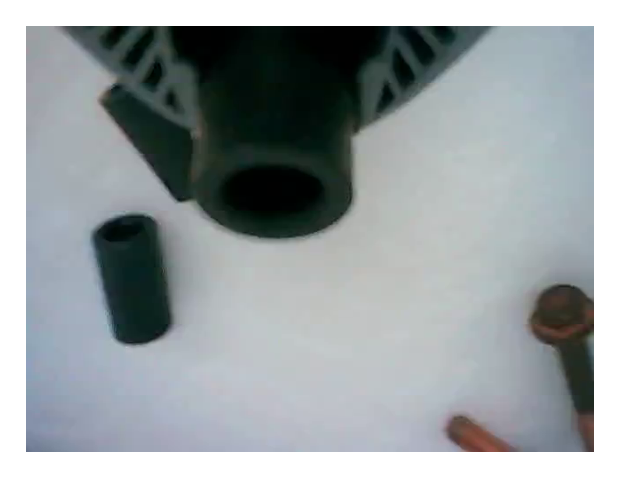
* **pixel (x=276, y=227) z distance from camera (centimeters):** 8.5
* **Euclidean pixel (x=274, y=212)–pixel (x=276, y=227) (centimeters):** 0.3
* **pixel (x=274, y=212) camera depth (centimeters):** 8.5
